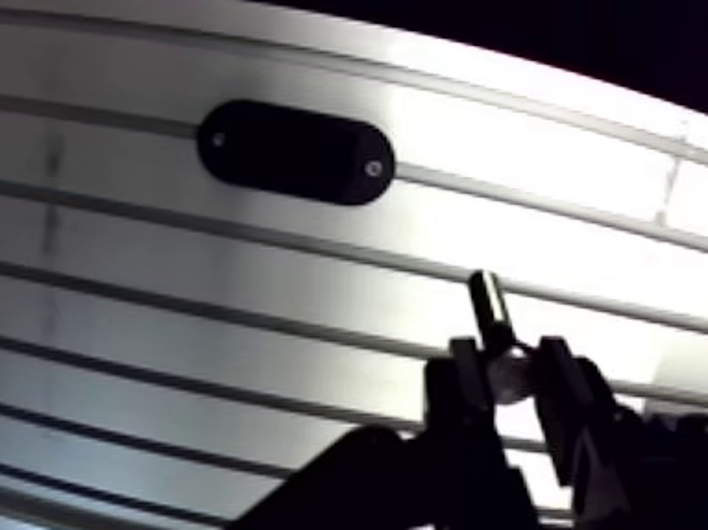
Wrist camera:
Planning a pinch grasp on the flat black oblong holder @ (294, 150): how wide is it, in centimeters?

approximately 4.5 cm

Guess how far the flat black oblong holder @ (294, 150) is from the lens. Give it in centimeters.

approximately 35.9 cm

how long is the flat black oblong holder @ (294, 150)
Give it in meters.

approximately 0.107 m

